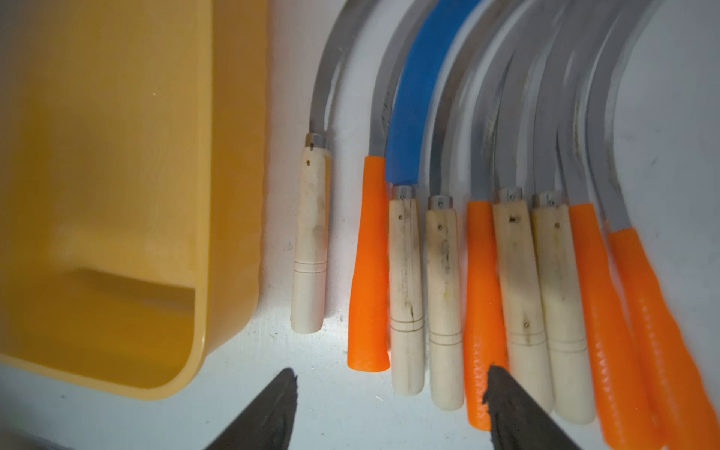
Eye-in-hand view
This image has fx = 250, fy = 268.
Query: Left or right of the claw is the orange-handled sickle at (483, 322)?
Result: Right.
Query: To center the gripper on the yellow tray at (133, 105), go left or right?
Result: Left.
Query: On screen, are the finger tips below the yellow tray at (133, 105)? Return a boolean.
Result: True.
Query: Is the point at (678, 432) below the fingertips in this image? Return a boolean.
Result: True.
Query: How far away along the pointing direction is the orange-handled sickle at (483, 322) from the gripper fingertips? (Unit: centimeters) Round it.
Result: 6 centimeters.
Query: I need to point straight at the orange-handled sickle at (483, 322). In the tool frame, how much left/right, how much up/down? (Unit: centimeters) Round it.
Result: Right: 7 centimeters; down: 3 centimeters.
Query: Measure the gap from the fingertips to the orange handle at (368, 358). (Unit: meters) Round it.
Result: 0.09 meters.
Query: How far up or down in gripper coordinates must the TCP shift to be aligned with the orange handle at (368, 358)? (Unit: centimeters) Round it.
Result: Down: 6 centimeters.
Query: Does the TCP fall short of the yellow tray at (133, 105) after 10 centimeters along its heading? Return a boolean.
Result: True
